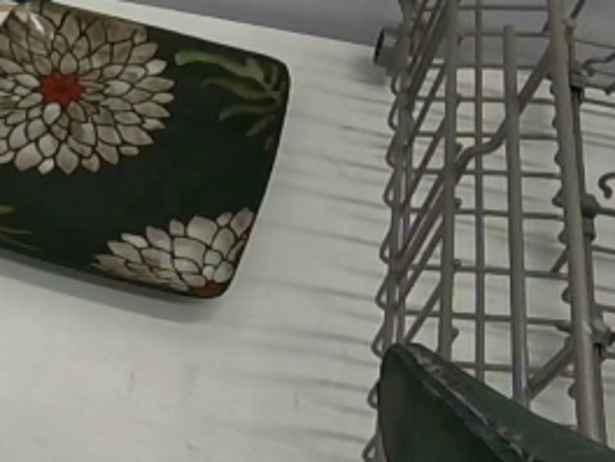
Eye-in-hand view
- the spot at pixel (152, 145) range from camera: 554 mm
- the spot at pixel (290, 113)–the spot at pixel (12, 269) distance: 212 mm
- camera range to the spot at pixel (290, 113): 606 mm
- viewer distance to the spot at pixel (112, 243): 507 mm
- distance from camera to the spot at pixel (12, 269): 495 mm
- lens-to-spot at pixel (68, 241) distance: 501 mm
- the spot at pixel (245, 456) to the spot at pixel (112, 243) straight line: 140 mm
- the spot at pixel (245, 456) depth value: 462 mm
